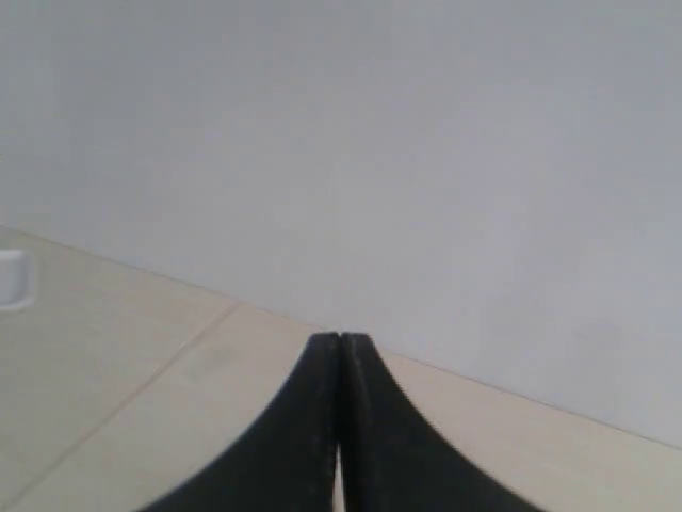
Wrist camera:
Question: Which is the far one, the point at (276, 223) or the point at (633, 260)?
Answer: point at (276, 223)

Question: Which is the far one, the point at (169, 315) or the point at (477, 438)?
Answer: point at (169, 315)

Question: The point at (602, 399) is less than 0.4 metres from camera, true?
Answer: no

